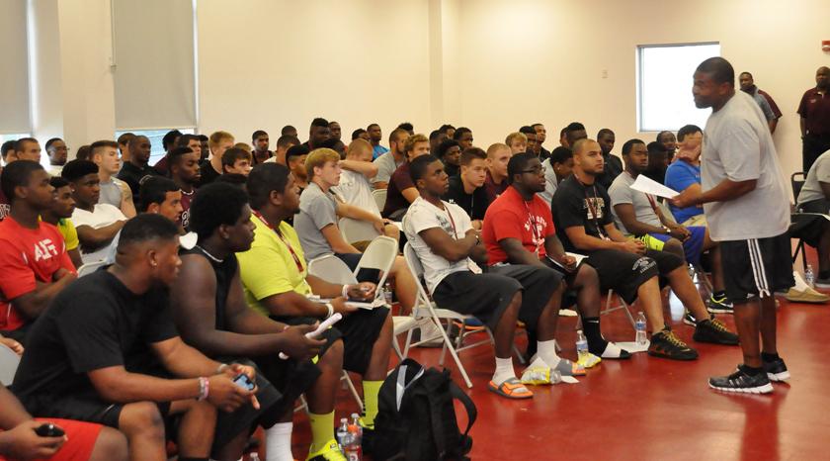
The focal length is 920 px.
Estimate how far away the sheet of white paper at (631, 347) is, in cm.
597.3
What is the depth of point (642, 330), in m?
6.031
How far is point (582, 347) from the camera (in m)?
5.594
